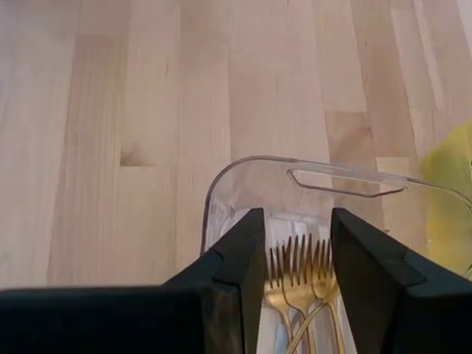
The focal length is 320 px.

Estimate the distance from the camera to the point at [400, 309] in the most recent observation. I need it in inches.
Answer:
2.3 in
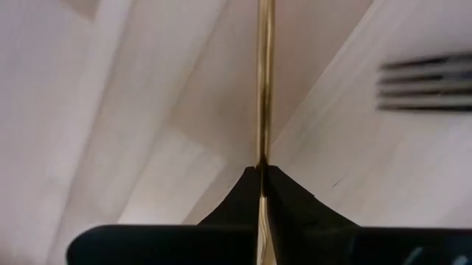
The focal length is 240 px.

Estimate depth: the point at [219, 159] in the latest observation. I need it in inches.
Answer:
4.7 in
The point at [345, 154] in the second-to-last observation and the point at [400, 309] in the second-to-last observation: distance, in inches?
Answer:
10.1 in
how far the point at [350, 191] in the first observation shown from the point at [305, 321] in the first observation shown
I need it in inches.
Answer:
4.7 in
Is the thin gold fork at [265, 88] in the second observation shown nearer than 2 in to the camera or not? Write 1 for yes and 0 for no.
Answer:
0
